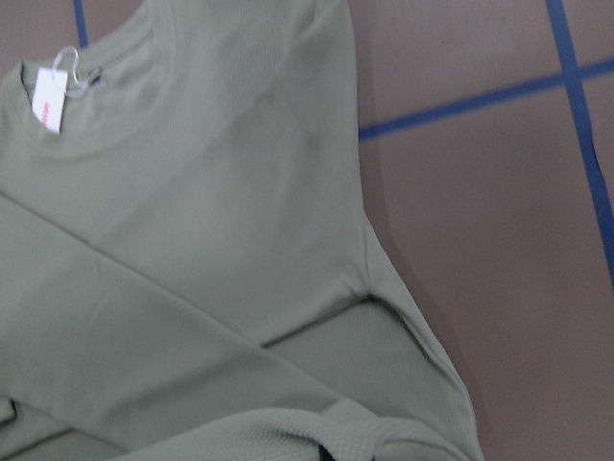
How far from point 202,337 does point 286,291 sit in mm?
86

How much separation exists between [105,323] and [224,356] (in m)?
0.124

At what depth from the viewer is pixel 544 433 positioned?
0.303 metres

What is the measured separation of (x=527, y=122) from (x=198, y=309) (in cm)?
29.4

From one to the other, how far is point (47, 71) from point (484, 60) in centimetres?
39.8

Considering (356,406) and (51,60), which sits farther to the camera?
(51,60)

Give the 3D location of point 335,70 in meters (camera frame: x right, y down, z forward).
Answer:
(0.021, -0.126, 0.352)

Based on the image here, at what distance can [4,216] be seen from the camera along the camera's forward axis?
0.441 meters

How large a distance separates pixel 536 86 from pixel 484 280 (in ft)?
0.461

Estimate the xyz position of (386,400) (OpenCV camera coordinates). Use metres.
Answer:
(0.058, 0.128, 0.331)

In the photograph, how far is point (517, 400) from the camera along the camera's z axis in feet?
1.012

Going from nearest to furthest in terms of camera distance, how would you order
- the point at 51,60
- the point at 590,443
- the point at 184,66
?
the point at 590,443 < the point at 184,66 < the point at 51,60

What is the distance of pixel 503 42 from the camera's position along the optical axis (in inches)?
12.44

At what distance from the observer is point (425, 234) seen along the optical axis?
1.081ft

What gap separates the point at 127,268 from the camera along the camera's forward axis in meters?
0.401

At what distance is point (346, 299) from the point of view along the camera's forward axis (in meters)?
0.344

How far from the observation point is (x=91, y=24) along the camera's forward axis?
0.419 meters

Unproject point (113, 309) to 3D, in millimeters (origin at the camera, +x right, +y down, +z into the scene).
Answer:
(-177, 73, 404)

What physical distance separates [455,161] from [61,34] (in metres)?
0.389

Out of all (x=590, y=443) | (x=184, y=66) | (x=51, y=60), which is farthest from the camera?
(x=51, y=60)

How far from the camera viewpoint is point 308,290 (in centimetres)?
35.2

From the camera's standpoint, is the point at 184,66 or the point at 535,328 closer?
the point at 535,328
